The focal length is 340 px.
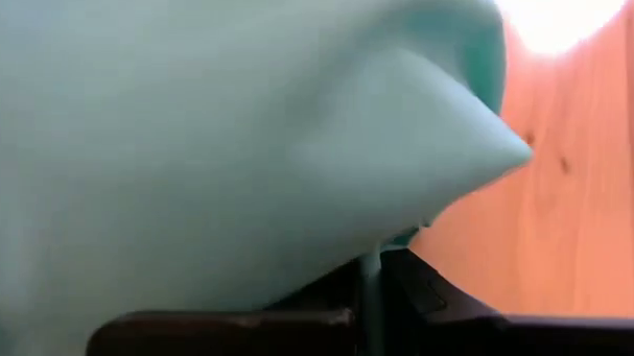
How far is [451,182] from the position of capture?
3.46 inches

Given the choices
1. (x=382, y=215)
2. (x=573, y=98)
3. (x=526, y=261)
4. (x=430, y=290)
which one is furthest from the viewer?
(x=573, y=98)

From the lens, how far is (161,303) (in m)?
0.083

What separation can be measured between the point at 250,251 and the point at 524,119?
14.6 centimetres

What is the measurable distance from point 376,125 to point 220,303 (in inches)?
2.33

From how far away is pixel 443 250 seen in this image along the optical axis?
4.88 inches

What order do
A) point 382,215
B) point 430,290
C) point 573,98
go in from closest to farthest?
point 430,290 < point 382,215 < point 573,98

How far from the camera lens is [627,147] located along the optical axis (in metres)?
0.158

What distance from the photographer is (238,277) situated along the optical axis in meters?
0.082

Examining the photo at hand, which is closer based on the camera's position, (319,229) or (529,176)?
(319,229)

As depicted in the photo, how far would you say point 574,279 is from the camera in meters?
0.124

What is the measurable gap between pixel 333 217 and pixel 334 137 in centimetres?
2.1

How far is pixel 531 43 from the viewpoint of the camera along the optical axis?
187mm

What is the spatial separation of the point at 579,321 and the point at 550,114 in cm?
16.3

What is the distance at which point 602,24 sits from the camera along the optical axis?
0.663 ft

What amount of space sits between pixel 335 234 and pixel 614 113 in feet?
0.575

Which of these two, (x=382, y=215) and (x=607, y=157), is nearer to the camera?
(x=382, y=215)

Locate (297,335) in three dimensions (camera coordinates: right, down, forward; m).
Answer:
(-0.002, 0.016, 0.035)

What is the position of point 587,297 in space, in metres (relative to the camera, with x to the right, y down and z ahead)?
(0.100, 0.044, 0.121)

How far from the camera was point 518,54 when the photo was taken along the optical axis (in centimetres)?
18.1

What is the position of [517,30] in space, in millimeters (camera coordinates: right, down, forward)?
(114, -84, 190)

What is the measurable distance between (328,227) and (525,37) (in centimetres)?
18.1
